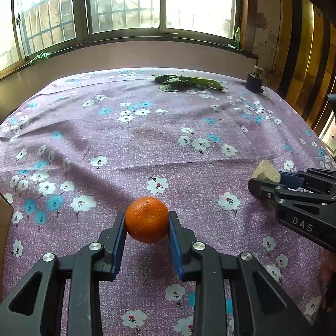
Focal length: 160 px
How far off is the purple flowered tablecloth near (x=136, y=144) from the orange mandarin near (x=147, y=219) (millimetres)? Answer in JSON. Answer: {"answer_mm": 130}
Wider than 20 mm? I mean the orange mandarin near (x=147, y=219). Answer in JSON. Answer: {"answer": true}
depth from camera for the orange mandarin near (x=147, y=219)
(in millimetres) Answer in JSON. Answer: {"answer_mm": 104}
